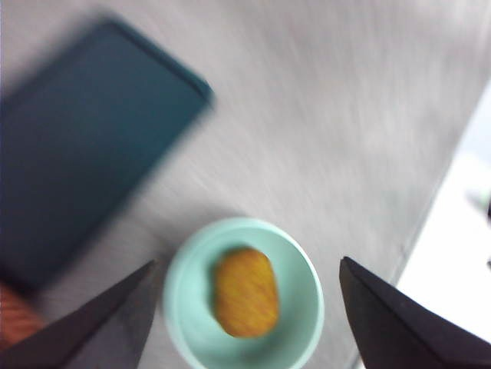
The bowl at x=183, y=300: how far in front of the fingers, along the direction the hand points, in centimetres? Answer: Looks like 13.9 cm.
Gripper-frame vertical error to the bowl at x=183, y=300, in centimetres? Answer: The gripper's vertical error to the bowl at x=183, y=300, expressed in its own frame, is 12.4 cm down.
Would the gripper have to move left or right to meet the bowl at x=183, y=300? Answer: My answer: left.
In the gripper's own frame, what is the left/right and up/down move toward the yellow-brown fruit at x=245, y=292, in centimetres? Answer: Move the gripper 0.5 cm to the left and 10.9 cm down.
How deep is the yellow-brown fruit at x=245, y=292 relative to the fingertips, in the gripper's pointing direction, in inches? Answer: Around 5.0 in to go.
